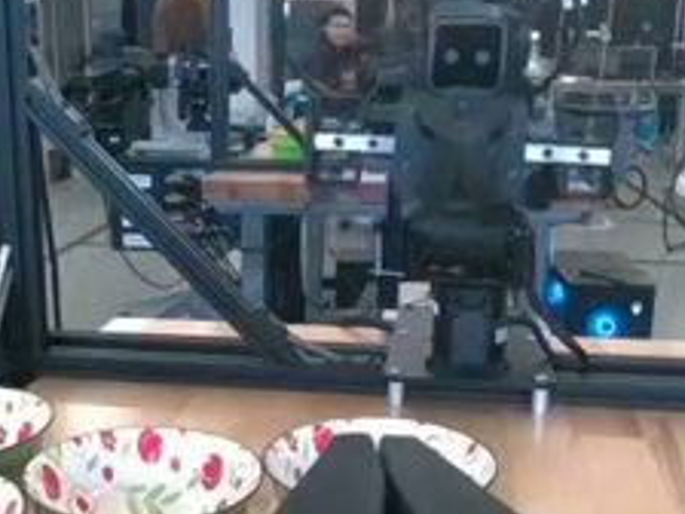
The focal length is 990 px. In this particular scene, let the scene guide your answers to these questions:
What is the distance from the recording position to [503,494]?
58.6cm

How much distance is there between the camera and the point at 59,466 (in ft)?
1.642

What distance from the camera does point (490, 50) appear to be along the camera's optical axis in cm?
61.0

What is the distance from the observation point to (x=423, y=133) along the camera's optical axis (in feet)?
2.012

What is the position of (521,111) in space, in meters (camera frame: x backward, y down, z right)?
(-0.612, -0.087, 0.106)

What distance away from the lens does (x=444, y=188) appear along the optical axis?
0.603m

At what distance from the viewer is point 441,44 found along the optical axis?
0.617 meters

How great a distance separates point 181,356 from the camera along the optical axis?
2.581 feet

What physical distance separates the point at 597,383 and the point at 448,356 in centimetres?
11.2

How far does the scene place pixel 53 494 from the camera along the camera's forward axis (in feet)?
1.581

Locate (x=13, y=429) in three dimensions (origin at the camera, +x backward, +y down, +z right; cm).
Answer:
(-55.4, 10.0, -19.0)

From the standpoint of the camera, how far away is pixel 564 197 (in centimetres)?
65.2

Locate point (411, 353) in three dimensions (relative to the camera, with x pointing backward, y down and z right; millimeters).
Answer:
(-756, 74, 51)
